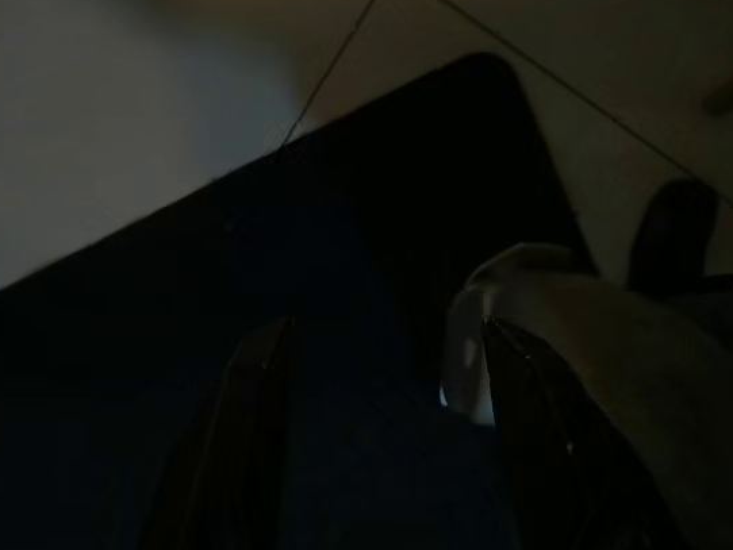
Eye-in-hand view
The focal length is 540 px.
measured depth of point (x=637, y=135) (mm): 570
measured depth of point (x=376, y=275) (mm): 604
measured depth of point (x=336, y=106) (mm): 585
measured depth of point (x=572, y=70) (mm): 561
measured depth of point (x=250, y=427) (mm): 74
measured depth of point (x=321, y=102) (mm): 585
